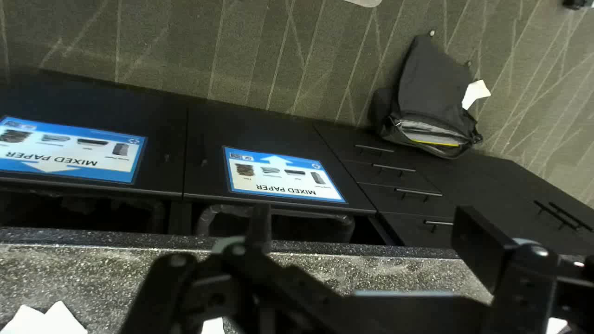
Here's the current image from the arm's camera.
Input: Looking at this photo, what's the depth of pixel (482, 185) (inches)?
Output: Roughly 47.0 inches.
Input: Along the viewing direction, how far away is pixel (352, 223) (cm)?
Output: Depth: 83.3 centimeters.
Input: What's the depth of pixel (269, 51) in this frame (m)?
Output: I'd estimate 1.246 meters.
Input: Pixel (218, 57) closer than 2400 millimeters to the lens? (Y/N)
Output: Y.
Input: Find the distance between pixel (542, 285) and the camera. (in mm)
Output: Pixel (542, 285) sits about 90 millimeters away.
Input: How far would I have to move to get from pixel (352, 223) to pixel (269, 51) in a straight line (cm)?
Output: About 73.9 centimeters.
